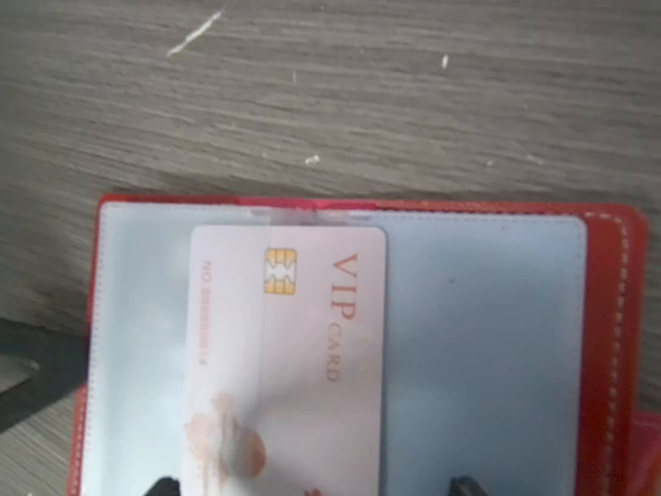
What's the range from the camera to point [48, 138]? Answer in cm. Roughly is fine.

Around 16cm.

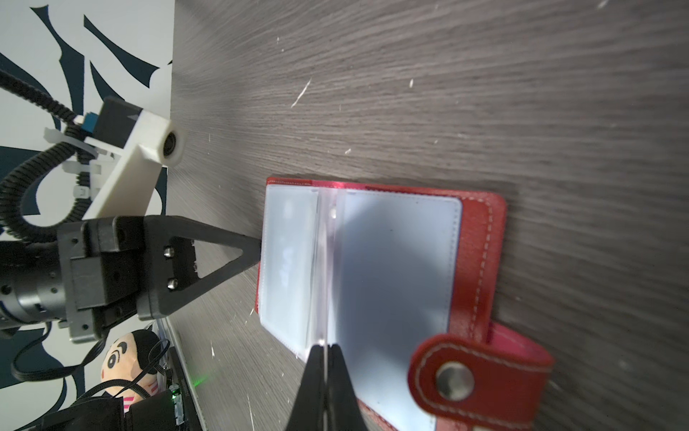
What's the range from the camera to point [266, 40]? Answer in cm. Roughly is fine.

Around 20cm.

